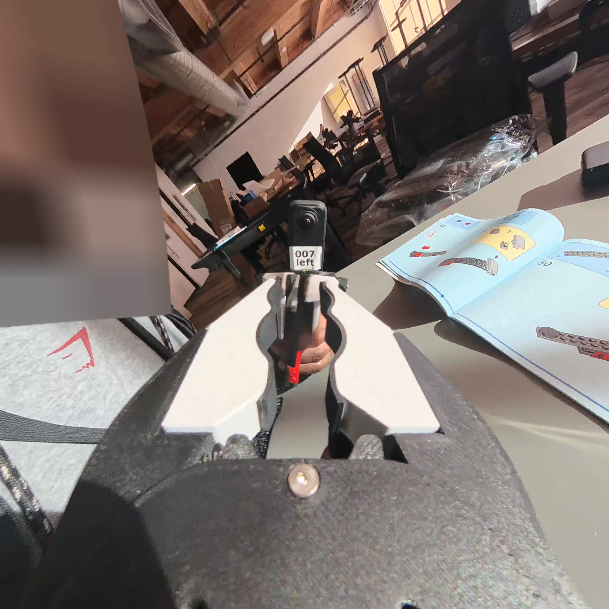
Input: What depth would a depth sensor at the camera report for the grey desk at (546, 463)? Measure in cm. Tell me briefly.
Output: The depth of the grey desk at (546, 463) is 14.5 centimetres.
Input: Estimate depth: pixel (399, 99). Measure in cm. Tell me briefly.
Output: From the viewpoint of this photo, pixel (399, 99) is 108.9 centimetres away.
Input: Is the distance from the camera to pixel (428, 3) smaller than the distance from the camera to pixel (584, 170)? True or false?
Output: False.
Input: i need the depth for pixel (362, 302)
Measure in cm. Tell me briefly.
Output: Pixel (362, 302) appears at a camera distance of 36.3 centimetres.
